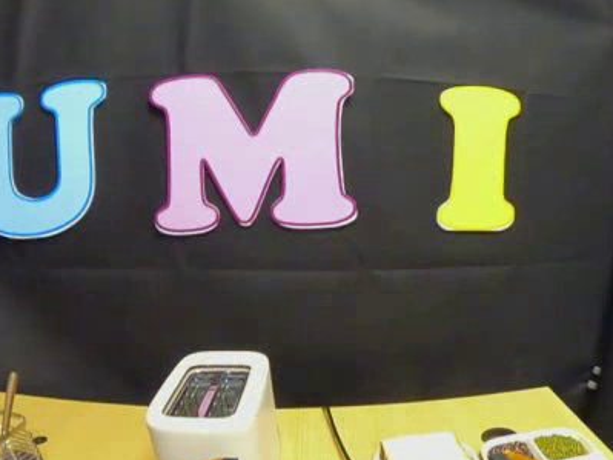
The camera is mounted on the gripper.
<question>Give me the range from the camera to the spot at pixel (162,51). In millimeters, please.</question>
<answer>I'd estimate 835 millimeters.</answer>
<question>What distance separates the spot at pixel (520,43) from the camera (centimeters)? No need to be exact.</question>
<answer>87 centimeters.</answer>
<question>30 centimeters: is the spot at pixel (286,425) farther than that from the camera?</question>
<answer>Yes</answer>
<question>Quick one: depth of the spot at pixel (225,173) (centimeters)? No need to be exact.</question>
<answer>Estimated at 87 centimeters.</answer>
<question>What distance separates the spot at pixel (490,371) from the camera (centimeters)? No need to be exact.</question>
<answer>I'd estimate 93 centimeters.</answer>
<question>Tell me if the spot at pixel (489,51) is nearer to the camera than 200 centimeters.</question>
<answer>Yes</answer>
